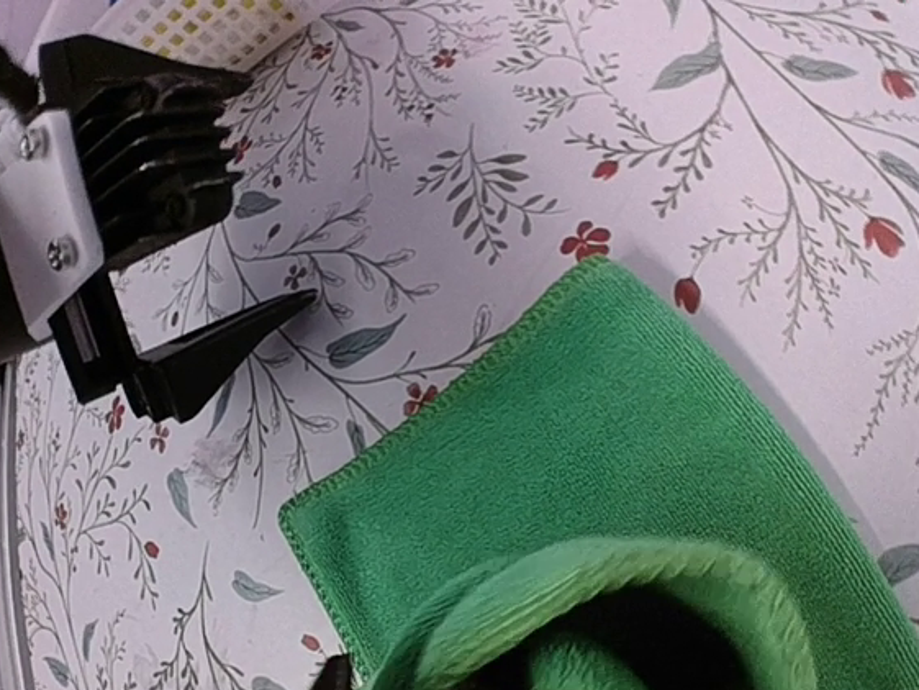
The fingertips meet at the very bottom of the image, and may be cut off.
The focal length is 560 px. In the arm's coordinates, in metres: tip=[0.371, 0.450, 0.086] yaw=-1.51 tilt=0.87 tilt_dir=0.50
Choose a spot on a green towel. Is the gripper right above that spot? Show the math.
Green towel: pixel (597, 508)
Spot straight below the gripper: (516, 628)
Offset right in the image ≈ 0.028 m
Offset up in the image ≈ 0.033 m
Image right, in the arm's axes = (cos(yaw), sin(yaw)) = (cos(-1.51), sin(-1.51)) = (0.061, -0.998)
Image up, in the arm's axes = (-sin(yaw), cos(yaw)) = (0.998, 0.061)
Move = offset right * image right + offset up * image up = 0.028 * (0.061, -0.998) + 0.033 * (0.998, 0.061) = (0.035, -0.026) m
Goal = tip + move = (0.371, 0.450) + (0.035, -0.026) = (0.406, 0.424) m
Distance to move = sqrt(0.035^2 + (-0.026)^2) = 0.044 m
Lined up (within 0.02 m)? 0.044 >= 0.02, so no
